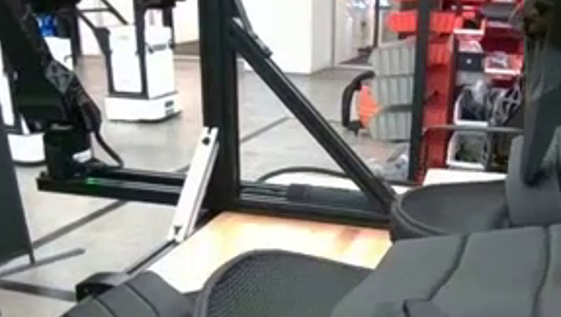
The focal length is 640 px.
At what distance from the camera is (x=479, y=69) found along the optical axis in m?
2.17

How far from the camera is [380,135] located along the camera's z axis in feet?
8.76

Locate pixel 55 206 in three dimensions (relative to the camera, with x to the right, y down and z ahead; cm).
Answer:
(-104.3, 23.1, 304.3)

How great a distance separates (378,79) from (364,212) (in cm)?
196.4

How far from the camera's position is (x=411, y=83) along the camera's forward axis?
8.061ft

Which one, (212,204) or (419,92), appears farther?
(419,92)

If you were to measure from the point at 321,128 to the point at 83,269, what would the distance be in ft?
6.10

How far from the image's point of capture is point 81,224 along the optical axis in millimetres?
2822

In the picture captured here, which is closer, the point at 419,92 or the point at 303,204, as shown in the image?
the point at 303,204

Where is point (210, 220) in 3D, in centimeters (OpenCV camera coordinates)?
(-8.2, 7.5, 76.4)

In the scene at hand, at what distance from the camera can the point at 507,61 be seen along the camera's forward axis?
209.3 centimetres

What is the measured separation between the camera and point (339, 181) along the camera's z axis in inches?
32.18

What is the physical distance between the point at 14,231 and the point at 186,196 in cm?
190.7

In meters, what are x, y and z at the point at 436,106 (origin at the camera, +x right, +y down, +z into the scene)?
(0.595, -0.194, 2.364)

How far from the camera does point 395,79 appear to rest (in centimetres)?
253.1

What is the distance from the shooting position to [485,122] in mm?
2114

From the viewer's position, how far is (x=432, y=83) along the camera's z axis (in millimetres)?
2377

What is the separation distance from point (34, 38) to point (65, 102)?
8.5 centimetres

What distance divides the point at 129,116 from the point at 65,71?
330.3 centimetres

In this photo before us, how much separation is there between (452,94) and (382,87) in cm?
41.0
